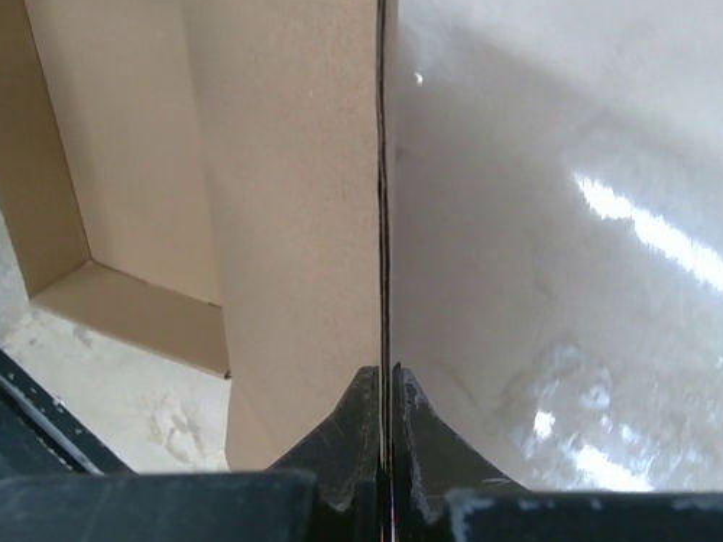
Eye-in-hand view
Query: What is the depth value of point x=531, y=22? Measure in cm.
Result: Its depth is about 33.0 cm.
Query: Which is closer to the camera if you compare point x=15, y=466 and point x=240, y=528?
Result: That's point x=240, y=528.
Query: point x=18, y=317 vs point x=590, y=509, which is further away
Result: I think point x=18, y=317.
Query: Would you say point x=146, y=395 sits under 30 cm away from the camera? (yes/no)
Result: no
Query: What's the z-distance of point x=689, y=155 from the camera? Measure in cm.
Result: It's roughly 30.1 cm from the lens.
